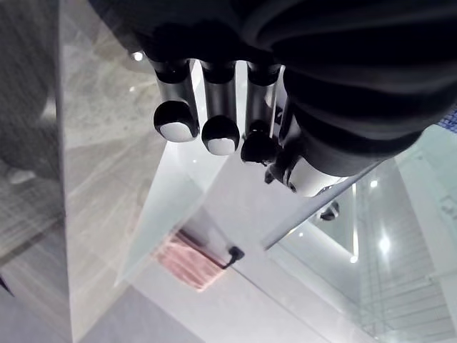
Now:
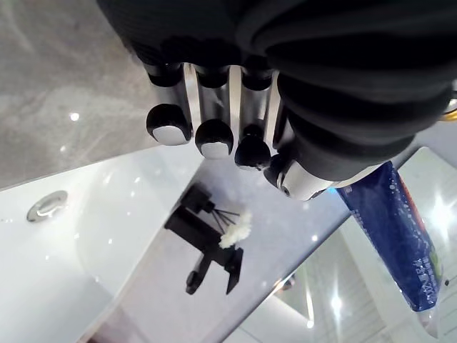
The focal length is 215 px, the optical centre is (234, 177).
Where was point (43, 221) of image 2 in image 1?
hidden
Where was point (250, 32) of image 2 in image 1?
on the gripper
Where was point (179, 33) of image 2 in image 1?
on the gripper
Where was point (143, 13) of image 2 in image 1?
on the gripper
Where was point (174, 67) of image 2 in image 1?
on the gripper
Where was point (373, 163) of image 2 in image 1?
on the gripper
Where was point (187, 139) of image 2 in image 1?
on the gripper
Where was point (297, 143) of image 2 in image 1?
on the gripper
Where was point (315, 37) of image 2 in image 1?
on the gripper
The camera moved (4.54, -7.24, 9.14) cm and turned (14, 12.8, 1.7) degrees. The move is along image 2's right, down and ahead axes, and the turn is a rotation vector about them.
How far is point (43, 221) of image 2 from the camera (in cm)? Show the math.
Match in image 1: hidden, so can't triangulate
Depth by eye ≈ 30.7 cm
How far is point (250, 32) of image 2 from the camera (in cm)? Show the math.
Match in image 1: it moves with the camera, so can't triangulate
Depth by eye ≈ 5.7 cm
